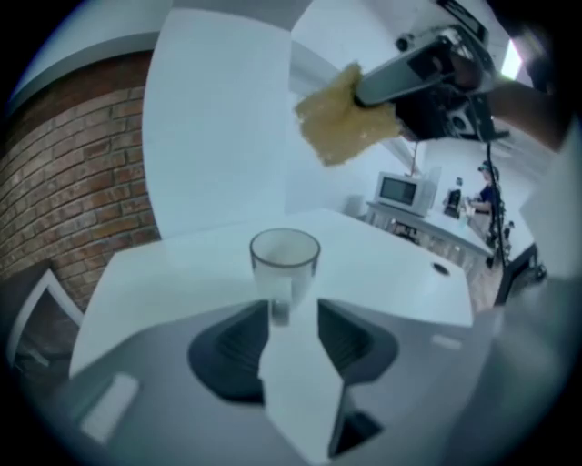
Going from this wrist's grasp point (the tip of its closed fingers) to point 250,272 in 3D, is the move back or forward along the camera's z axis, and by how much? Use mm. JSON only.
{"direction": "forward", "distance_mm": 127}

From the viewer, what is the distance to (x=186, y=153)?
0.264 metres

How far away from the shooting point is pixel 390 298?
0.192m

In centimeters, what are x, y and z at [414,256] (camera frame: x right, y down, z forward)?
(34.2, 6.6, 30.2)

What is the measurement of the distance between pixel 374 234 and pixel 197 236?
20.86 inches

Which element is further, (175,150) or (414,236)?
(414,236)

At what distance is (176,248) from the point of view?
10.61 inches

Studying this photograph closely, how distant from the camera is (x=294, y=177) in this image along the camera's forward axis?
27.22 inches

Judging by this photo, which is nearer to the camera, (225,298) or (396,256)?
(225,298)

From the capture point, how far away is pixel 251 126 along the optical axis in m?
0.324

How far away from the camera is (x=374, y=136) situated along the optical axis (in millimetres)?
91

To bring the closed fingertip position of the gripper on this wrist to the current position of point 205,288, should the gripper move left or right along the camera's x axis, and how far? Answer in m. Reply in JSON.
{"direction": "left", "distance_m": 0.144}

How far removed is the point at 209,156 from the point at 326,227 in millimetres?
398

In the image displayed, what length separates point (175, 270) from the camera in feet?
0.687

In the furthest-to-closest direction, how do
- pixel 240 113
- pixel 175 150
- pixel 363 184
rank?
pixel 363 184
pixel 240 113
pixel 175 150

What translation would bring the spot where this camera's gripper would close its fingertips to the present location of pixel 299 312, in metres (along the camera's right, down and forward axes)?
(0.004, 0.057, 0.063)

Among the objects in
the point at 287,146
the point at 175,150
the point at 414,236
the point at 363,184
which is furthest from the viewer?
the point at 414,236

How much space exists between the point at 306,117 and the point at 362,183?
1.221m

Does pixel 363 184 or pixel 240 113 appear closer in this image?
pixel 240 113

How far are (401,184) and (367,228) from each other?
2.287 ft

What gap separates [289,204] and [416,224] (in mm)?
821

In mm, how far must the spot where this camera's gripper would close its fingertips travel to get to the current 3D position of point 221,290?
146

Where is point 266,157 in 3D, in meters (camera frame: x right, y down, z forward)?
(-0.074, -0.234, 0.389)

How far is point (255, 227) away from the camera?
1.306 feet

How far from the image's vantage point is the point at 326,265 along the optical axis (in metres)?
0.269

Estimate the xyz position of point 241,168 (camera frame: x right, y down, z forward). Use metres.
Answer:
(-0.143, -0.185, 0.363)

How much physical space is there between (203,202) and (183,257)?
0.165 metres
